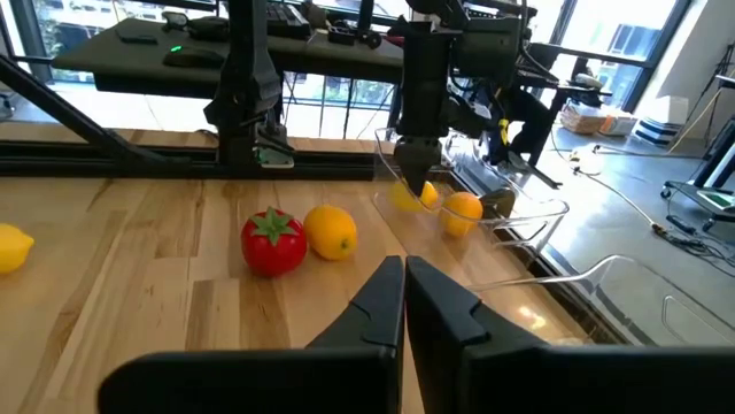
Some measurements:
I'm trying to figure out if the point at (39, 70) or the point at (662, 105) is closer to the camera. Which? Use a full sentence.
Weighing the point at (39, 70) against the point at (662, 105) for camera distance, the nearer is the point at (39, 70).

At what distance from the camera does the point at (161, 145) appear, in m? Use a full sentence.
The picture puts the point at (161, 145) at a depth of 0.587 meters.

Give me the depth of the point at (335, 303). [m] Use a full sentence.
The distance between the camera and the point at (335, 303) comes out to 0.392 meters.

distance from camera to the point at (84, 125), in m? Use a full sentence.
Measured from the camera, the point at (84, 125) is 0.474 meters away.

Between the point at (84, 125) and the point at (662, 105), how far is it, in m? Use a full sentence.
The actual distance between the point at (662, 105) and the point at (84, 125) is close to 6.082 meters.

